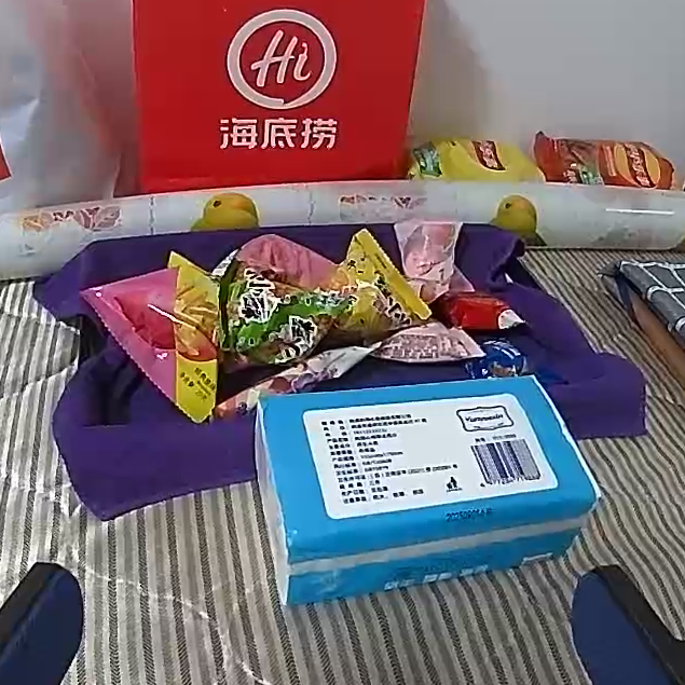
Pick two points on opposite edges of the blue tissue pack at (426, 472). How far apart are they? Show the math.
Actual size ≈ 10.0 cm
Edges: (412, 385), (444, 579)
Size in pixels = √((444 - 412)² + (579 - 385)²) = 197 px
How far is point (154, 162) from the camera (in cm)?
51.0
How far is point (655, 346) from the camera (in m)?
0.496
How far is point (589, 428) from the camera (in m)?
0.408
